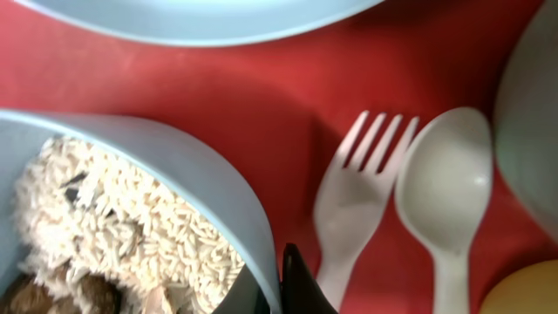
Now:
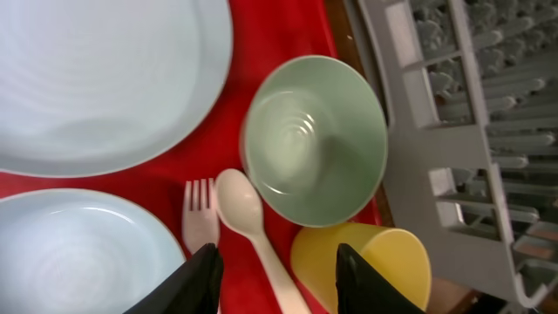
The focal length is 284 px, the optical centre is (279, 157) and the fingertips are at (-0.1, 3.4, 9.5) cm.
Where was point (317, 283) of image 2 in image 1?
out of view
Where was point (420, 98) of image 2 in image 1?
out of view
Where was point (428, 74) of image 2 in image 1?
out of view
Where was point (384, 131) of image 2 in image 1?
out of view
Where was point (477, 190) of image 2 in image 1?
out of view
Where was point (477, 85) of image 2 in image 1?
out of view
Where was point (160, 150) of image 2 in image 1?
[327, 15]
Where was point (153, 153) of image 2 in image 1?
[308, 21]
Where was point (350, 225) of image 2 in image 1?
out of view
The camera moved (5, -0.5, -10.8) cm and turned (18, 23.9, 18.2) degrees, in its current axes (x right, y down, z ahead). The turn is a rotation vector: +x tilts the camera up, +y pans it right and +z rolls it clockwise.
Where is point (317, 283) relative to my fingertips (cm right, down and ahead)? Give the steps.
In image 1: out of view, so can't triangulate
Depth: about 19.2 cm
Right of the camera = (x - centre x) * depth / focal length = (317 - 279) * 19.2 / 284 = 2.6 cm
Down from the camera = (y - centre y) * depth / focal length = (283 - 157) * 19.2 / 284 = 8.5 cm
Offset = (right, down, depth) - fingertips = (2.6, 8.5, 19.2) - (-0.1, 3.4, 9.5) = (2.7, 5.1, 9.7) cm
If I closed now, would that point be between the fingertips? no
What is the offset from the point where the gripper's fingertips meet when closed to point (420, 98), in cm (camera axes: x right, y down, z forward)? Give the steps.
In image 1: out of view, so can't triangulate
Depth: about 22.7 cm
Right of the camera: about 11.4 cm
Down from the camera: about -4.8 cm
Offset = (right, down, depth) - fingertips = (11.4, -4.8, 22.7) - (-0.1, 3.4, 9.5) = (11.5, -8.2, 13.2) cm
If I closed now, would that point be between the fingertips? no
